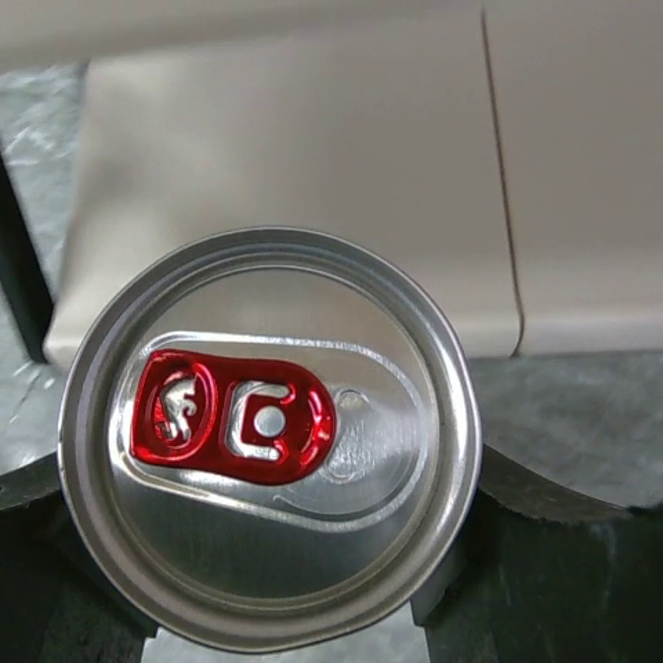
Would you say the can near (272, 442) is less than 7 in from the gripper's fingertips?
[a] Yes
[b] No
[a] Yes
